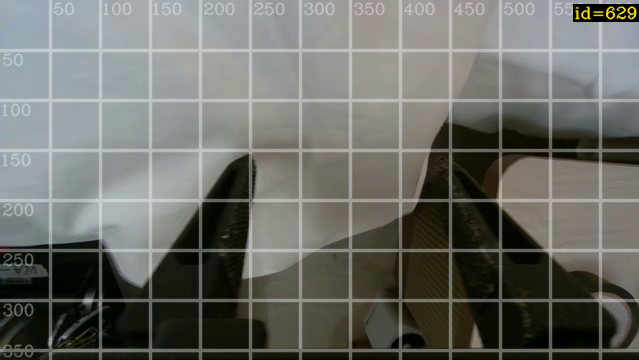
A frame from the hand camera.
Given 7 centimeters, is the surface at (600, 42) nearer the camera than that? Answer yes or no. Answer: No
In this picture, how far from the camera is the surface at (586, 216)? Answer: 22.1 centimeters
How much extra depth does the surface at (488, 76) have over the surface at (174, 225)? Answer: 3.1 centimeters
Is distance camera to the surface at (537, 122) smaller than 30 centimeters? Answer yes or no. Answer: Yes
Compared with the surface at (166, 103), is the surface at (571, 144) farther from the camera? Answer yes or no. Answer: Yes
